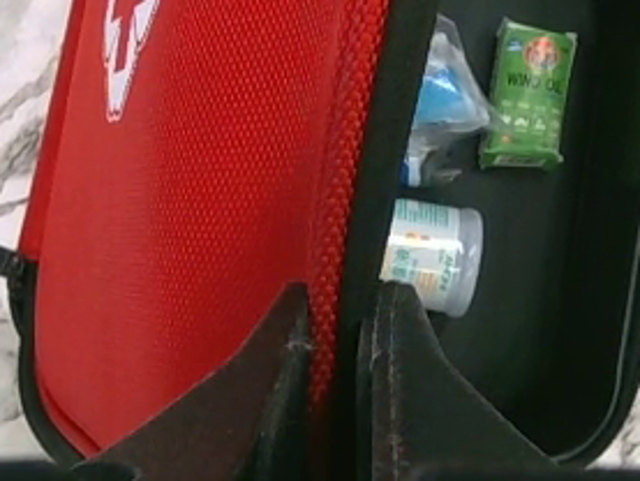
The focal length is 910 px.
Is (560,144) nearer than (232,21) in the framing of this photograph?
No

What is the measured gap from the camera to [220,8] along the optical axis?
7.02 inches

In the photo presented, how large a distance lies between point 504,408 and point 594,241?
0.082 meters

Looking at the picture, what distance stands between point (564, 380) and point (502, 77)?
13.2cm

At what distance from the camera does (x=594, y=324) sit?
359 millimetres

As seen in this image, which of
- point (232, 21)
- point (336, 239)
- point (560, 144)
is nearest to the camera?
point (336, 239)

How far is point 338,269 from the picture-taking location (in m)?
0.135

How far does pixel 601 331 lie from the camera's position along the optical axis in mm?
353

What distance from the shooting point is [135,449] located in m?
0.084

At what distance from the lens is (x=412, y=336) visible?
0.118 m

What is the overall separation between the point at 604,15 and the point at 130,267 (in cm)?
27.8

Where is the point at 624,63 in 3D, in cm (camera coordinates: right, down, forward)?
(13.1, -7.6, 37.8)

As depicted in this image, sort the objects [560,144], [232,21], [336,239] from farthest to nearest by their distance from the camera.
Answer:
[560,144]
[232,21]
[336,239]

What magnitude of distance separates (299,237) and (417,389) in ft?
0.180

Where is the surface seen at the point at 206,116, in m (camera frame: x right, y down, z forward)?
(-0.022, -0.024, 0.180)

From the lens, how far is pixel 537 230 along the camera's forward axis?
398 mm

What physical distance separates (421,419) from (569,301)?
1.031 feet

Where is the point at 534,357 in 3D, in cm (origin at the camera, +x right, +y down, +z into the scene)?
(9.5, 5.1, 39.5)

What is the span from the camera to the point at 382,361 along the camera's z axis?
107mm

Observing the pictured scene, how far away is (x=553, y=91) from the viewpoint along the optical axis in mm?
385

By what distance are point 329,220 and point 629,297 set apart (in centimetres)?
23.2
